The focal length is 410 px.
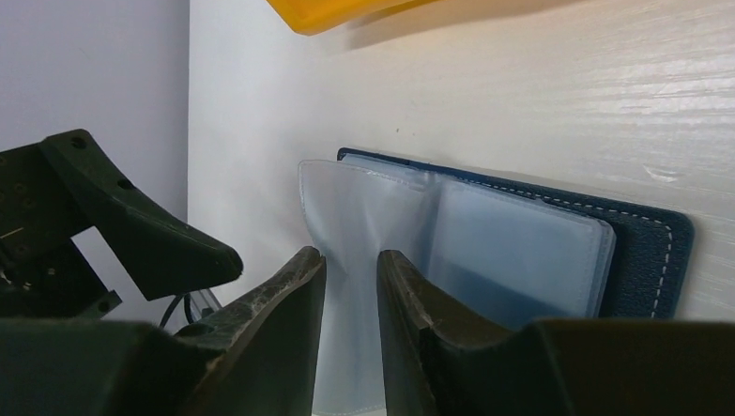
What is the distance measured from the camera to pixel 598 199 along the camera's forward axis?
4.51 inches

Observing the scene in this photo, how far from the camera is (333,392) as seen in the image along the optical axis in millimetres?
154

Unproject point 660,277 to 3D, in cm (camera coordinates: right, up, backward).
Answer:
(7.3, -1.7, -10.3)

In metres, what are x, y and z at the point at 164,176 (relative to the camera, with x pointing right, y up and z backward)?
(-0.310, 0.049, -0.607)

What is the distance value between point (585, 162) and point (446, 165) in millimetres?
55

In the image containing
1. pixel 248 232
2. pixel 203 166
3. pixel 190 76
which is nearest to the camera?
pixel 248 232

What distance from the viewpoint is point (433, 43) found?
167 mm

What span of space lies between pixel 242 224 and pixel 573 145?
1.022 ft

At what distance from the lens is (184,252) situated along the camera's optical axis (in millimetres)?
197

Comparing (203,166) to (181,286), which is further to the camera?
(203,166)

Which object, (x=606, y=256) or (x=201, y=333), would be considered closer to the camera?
(x=201, y=333)

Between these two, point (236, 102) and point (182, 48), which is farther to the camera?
point (182, 48)

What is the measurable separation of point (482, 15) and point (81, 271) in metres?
0.235

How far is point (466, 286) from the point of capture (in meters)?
0.149

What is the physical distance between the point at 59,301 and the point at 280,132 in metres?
0.169

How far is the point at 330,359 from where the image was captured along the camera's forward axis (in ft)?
0.497

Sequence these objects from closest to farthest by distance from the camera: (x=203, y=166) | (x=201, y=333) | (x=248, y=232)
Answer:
(x=201, y=333) < (x=248, y=232) < (x=203, y=166)

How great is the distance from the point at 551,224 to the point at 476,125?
4.8cm

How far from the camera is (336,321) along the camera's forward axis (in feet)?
0.491

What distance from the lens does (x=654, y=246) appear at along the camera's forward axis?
0.103 m

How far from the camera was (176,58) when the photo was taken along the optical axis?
0.582 meters

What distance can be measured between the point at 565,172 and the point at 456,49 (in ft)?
0.216

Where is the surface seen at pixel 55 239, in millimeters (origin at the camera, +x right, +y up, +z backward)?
(-158, -16, -199)
